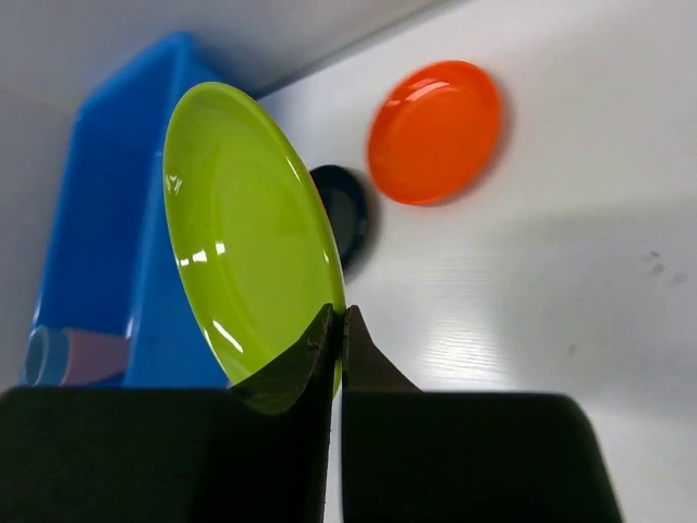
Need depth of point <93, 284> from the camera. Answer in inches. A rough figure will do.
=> Looks like 29 in.
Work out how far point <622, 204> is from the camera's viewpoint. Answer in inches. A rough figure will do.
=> About 13 in from the camera.
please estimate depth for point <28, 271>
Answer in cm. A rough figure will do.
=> The camera is 72 cm from point <28, 271>.
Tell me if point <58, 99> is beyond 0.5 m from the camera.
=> yes
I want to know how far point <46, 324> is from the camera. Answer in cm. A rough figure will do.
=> Close to 68 cm.
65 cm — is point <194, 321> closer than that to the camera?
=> yes
